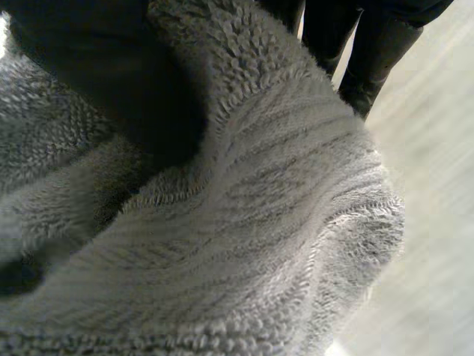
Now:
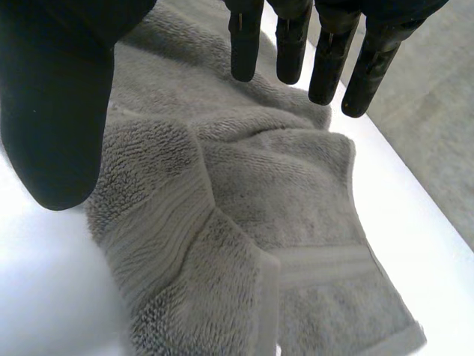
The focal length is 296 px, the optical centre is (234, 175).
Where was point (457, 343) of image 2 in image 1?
out of view
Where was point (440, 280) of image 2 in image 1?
out of view
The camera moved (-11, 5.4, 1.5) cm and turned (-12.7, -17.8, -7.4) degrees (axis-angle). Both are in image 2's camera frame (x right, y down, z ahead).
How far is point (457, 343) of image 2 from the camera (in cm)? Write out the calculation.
In image 1: out of view, so can't triangulate
Estimated depth ≈ 31.6 cm
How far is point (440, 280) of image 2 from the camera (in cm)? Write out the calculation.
In image 1: out of view, so can't triangulate
Estimated depth ≈ 38.9 cm
